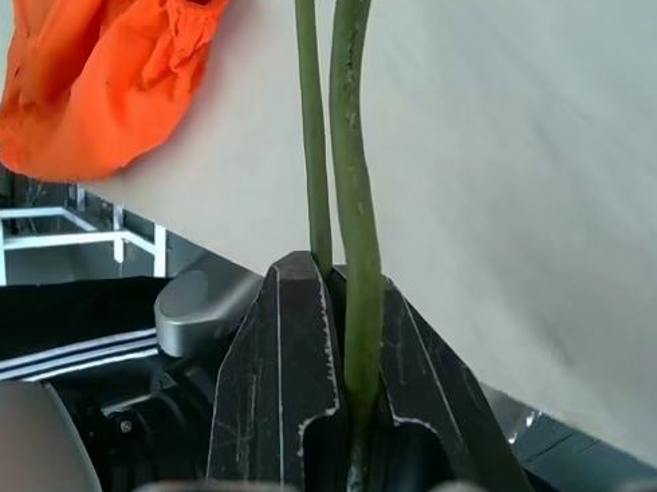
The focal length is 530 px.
Is the spot at pixel (x=168, y=32) nearer the camera than the spot at pixel (x=543, y=201), or is it the reverse?
The spot at pixel (x=543, y=201)
Is the spot at pixel (x=227, y=86) nearer the camera than the spot at pixel (x=169, y=158), or is it the reverse?
The spot at pixel (x=227, y=86)
The spot at pixel (x=613, y=369) — depth in cm?
11.9 centimetres
